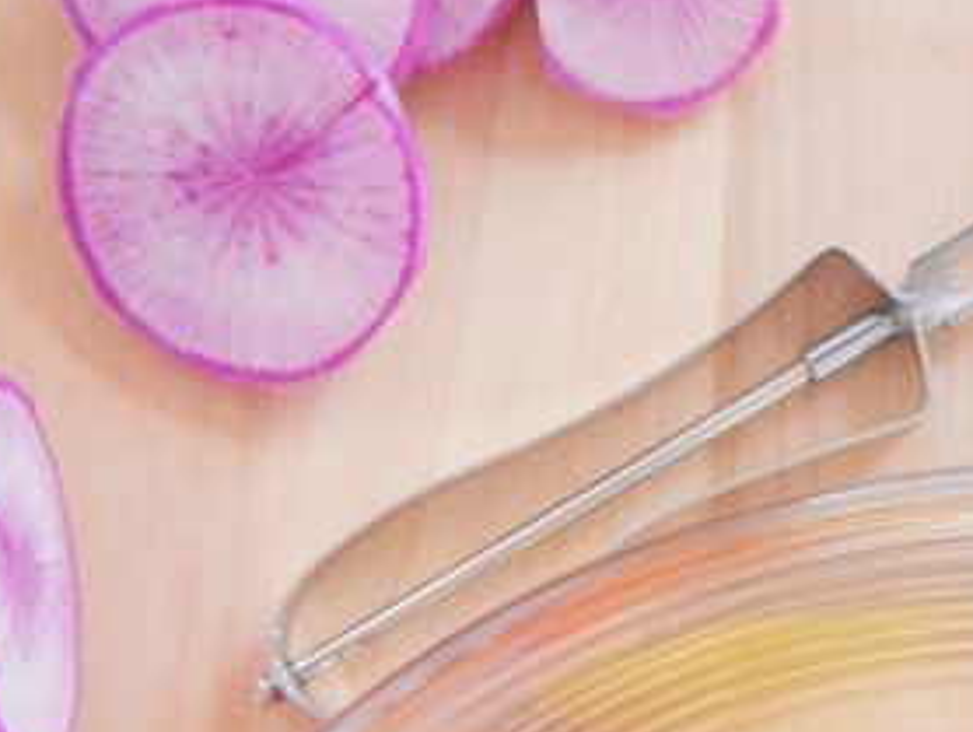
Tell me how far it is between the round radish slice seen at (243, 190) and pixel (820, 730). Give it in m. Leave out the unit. 0.086
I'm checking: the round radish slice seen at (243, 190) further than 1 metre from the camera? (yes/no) no
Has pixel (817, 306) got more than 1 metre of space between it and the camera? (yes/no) no
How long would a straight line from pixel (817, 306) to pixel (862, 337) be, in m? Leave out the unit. 0.011
